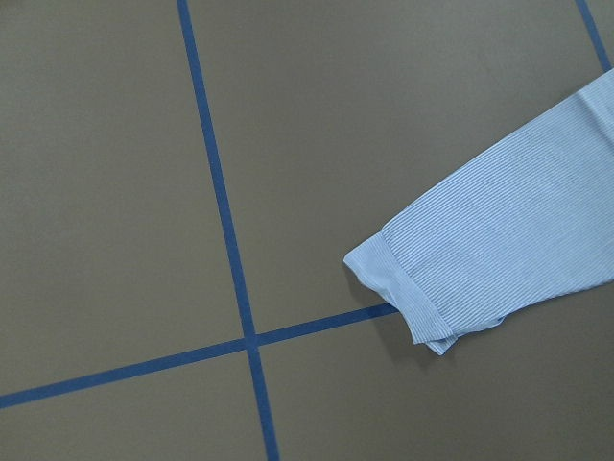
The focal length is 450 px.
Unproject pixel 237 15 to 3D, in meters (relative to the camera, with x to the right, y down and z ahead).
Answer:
(-0.069, -0.213, 0.438)

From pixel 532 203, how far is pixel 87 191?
0.41 metres

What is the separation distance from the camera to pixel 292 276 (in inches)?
15.53

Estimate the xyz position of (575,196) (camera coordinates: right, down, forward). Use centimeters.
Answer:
(25.1, -3.4, 41.8)

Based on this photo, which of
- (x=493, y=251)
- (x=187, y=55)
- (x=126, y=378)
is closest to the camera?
(x=126, y=378)

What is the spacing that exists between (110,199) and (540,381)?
0.41m

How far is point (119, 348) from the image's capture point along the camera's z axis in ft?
1.24

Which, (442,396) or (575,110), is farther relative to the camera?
(575,110)

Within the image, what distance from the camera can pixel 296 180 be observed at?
1.346ft

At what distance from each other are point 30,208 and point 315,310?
0.27 metres

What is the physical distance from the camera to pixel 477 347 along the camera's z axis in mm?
391

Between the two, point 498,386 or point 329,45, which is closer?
point 498,386

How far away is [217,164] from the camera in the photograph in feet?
1.35

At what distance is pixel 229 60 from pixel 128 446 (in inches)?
13.89

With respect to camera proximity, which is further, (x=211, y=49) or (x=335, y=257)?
(x=211, y=49)

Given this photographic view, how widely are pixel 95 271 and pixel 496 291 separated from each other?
0.35 meters

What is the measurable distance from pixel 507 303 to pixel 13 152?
0.46 meters

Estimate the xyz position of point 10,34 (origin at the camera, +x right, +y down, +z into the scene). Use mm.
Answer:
(-285, -191, 425)

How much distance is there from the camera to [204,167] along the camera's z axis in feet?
1.34

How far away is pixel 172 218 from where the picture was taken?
39.9 centimetres

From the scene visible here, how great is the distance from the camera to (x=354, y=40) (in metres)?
0.44

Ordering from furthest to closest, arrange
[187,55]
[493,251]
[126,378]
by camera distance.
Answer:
[187,55], [493,251], [126,378]

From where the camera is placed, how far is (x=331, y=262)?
39.8 centimetres
